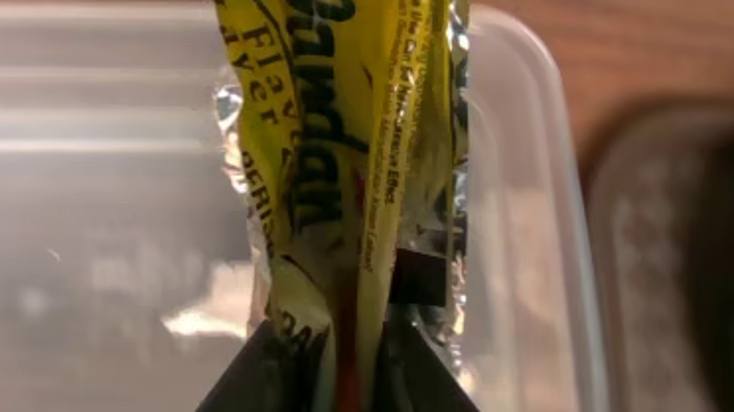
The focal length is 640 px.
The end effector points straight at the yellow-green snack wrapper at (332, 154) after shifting 0.001 m right and 0.033 m up.
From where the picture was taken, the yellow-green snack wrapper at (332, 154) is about 0.081 m away.
